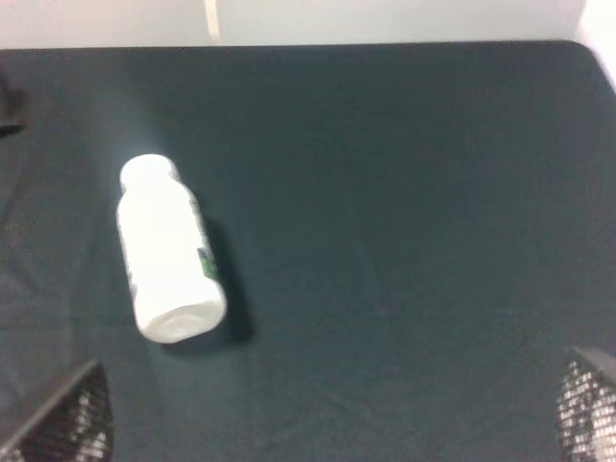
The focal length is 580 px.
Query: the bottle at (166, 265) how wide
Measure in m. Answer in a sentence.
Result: For the bottle at (166, 265), the width is 0.059 metres.
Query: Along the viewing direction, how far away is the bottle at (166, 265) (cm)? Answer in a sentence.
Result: Relative to the camera, the bottle at (166, 265) sits at a depth of 39.5 centimetres.
